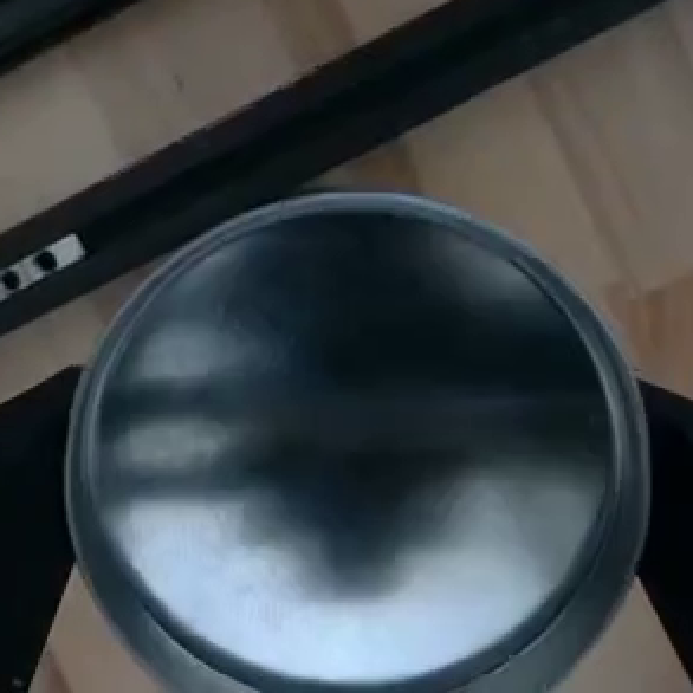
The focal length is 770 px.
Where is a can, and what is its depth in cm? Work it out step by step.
Location: (351, 443)
Endpoints: (67, 442), (649, 442)
Apparent size = 649 − 67 = 582 px
Physical size ≈ 6.7 cm
Depth = focal length × physical size / apparent size = 770 × 6.7 / 582 = 8.9 cm
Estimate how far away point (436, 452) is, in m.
0.087
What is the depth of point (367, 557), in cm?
8.7
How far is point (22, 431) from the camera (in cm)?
8.1
